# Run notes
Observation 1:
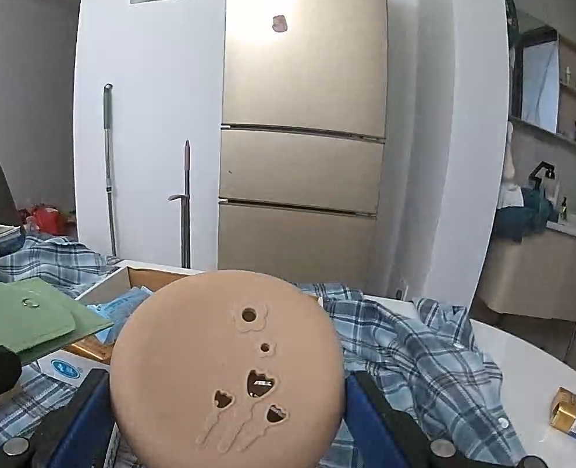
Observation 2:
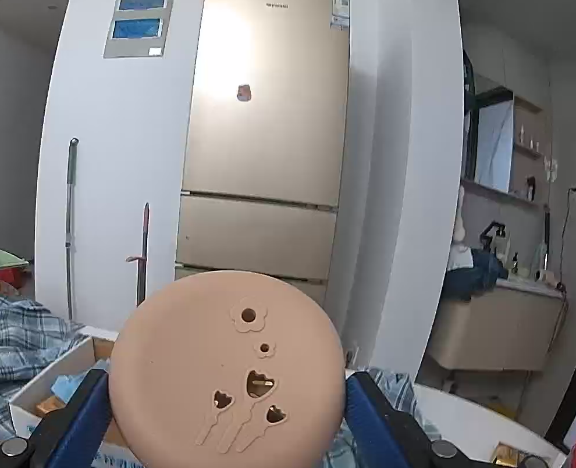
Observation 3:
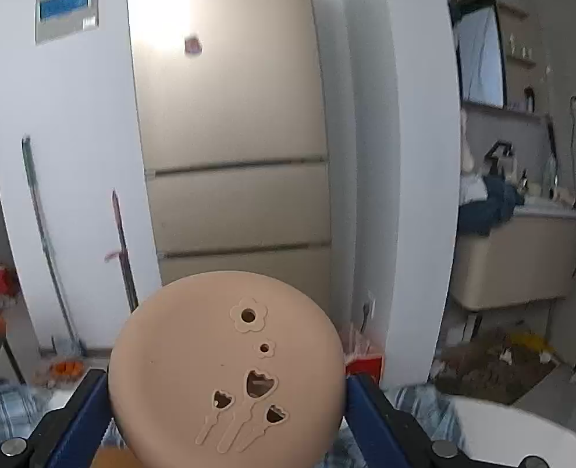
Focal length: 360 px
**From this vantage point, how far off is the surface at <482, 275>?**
The camera is 123.1 cm from the surface at <482, 275>.

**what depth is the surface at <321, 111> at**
It's roughly 95.8 cm from the lens.

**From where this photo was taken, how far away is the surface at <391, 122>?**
Somewhere near 113.9 cm.

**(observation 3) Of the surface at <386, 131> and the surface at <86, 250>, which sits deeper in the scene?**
Farther: the surface at <86, 250>

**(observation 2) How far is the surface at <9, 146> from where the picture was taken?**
I'd estimate 258.5 cm.

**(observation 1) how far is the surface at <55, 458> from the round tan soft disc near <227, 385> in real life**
~5.7 cm

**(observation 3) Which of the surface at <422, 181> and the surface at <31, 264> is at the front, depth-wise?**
The surface at <422, 181> is nearer.

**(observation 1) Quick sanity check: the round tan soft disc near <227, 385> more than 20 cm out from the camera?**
nope

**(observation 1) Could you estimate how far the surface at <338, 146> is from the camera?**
Roughly 110.2 cm from the viewpoint.

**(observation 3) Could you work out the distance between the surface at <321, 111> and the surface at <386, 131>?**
Roughly 34.3 cm.

